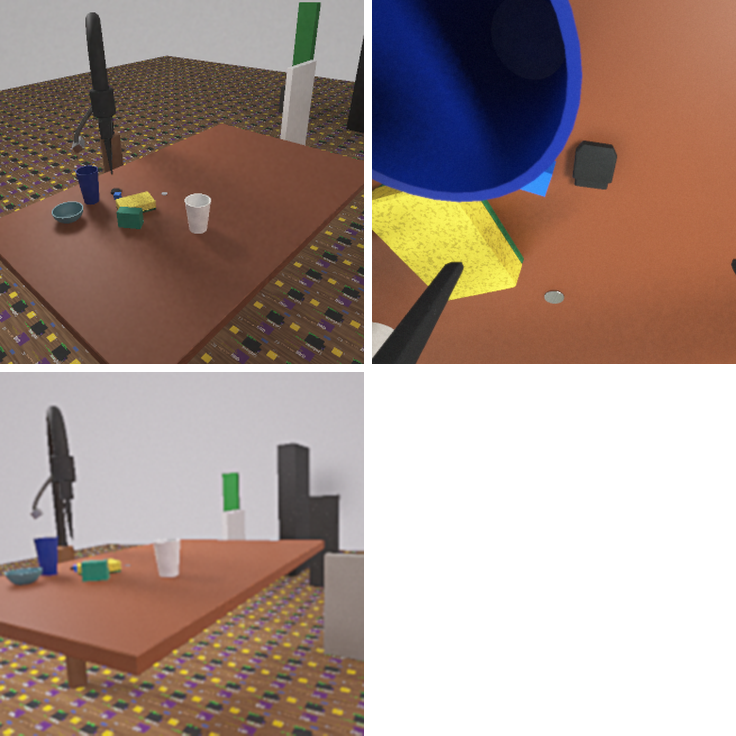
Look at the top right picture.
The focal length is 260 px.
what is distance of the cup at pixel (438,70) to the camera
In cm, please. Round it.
Roughly 11 cm from the viewpoint.

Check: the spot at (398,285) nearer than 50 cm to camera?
yes

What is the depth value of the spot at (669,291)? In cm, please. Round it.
24 cm or so.

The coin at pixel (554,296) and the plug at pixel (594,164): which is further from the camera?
I'd go with the coin.

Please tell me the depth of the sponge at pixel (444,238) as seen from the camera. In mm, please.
I'd say 198 mm.

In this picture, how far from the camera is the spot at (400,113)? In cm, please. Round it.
Maybe 9 cm.

